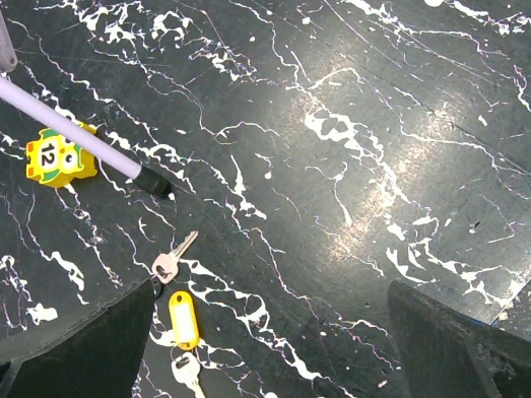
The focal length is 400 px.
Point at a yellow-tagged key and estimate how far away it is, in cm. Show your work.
Location: (183, 320)
Edges: (178, 290), (189, 350)
Apparent size = √((189 − 178)² + (350 − 290)²) = 61 px
Physical size ≈ 5.1 cm
Distance = focal length × physical size ÷ apparent size = 400 × 5.1 ÷ 61 = 33.4 cm
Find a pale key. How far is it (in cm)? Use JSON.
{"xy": [172, 260], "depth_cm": 34.4}
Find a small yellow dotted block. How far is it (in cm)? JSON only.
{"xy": [56, 157], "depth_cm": 37.5}
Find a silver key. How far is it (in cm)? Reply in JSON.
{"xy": [189, 376], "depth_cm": 32.6}
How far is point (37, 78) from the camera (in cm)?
42.2
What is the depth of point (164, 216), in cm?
35.3
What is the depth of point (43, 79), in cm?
41.9
